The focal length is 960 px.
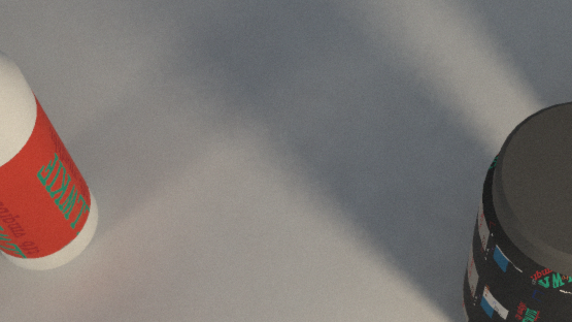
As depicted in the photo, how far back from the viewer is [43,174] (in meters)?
0.416

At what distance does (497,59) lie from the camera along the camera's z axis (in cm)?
51.2

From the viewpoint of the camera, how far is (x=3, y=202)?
0.411 m

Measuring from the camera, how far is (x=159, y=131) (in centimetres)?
50.9

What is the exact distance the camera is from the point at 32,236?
443mm

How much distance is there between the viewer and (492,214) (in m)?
0.351

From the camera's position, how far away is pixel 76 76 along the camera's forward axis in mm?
531

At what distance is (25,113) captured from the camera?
1.271ft
